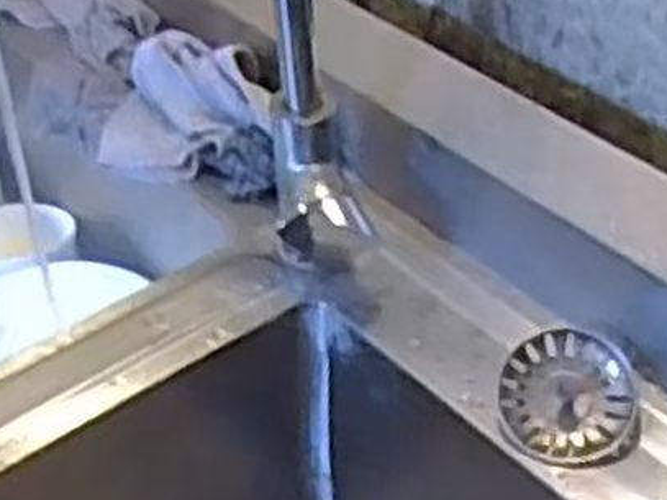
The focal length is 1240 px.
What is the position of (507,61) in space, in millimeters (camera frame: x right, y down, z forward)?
(122, -133, 881)

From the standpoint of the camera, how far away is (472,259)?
823mm

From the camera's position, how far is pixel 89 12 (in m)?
1.047

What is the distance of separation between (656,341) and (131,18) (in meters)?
0.523

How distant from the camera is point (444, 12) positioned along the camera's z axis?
2.953 feet

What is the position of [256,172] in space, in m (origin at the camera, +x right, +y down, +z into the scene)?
(-0.055, -0.055, 0.887)

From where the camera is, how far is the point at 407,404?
808 millimetres

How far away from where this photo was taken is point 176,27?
3.287 ft

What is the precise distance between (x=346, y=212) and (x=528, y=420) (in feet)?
0.555

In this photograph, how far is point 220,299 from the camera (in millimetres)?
813

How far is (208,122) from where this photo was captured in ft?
3.031

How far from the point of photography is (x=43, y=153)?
1174 millimetres

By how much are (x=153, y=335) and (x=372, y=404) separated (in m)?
0.154

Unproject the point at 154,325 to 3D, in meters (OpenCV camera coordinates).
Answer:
(-0.115, 0.048, 0.791)

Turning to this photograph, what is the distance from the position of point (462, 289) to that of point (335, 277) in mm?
85

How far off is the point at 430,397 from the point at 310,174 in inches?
6.19

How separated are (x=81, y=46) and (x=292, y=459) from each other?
396 millimetres

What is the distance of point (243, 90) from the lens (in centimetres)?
89.9
